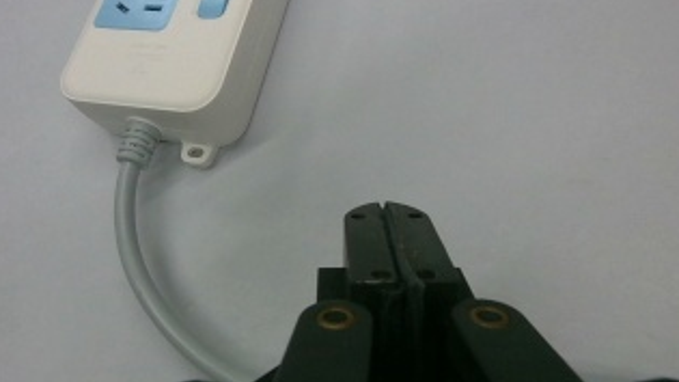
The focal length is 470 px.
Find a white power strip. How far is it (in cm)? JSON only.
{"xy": [171, 33], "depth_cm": 17.8}
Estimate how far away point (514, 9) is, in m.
0.190
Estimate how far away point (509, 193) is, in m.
0.163
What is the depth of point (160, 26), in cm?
18.0
